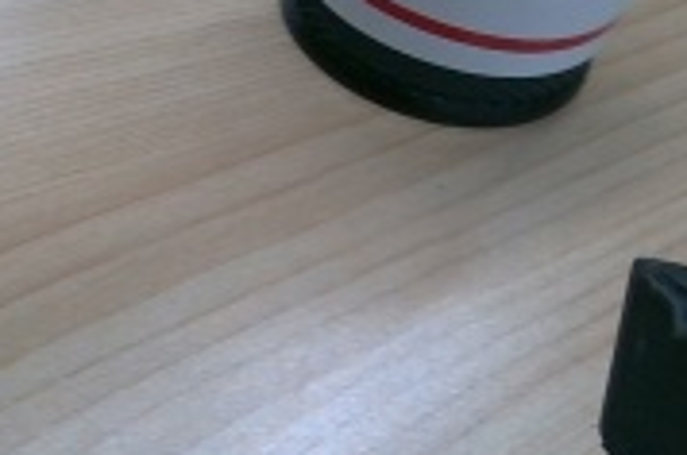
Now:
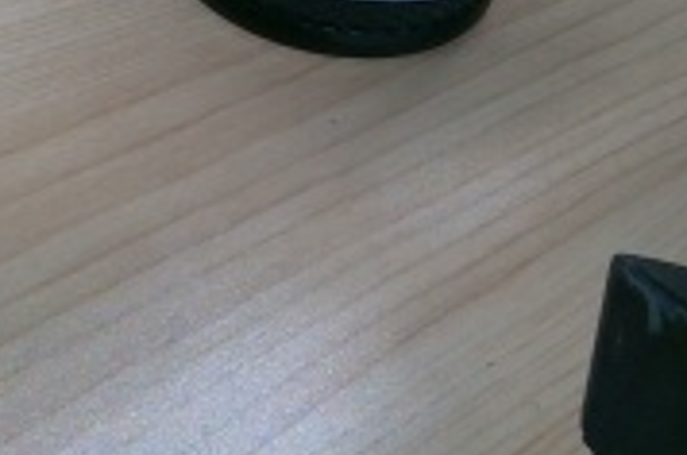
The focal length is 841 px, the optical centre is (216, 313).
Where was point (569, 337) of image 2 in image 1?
hidden
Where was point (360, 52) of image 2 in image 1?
[465, 121]
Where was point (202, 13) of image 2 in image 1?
[317, 76]
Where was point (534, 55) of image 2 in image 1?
[626, 134]
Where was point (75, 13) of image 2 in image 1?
[198, 69]
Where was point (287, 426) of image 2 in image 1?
out of view
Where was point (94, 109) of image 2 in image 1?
[219, 161]
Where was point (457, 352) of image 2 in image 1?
[563, 413]
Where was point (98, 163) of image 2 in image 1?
[225, 213]
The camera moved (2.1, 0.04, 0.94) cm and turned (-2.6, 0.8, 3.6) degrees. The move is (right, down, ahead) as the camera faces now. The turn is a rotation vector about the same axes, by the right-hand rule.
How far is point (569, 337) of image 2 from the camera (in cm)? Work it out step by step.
In image 1: hidden, so can't triangulate
Depth: about 15.3 cm
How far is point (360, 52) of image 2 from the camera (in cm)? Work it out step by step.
In image 1: (465, 121)
Lens distortion: small
With the camera's turn undone = (465, 121) rotated by (2.6, -0.8, -3.6) degrees = (441, 66)
Shift in x = 441 - 360 = 81 px
Pixels from centre = 441 - 216 = 225 px
Depth = (focal length * move right - pixels from centre * move ahead) / shift = (841 * 2.1 - 225 * 0.94) / 81 = (1766.1 - 211.5) / 81 = 1554.6 / 81 = 19.2 cm
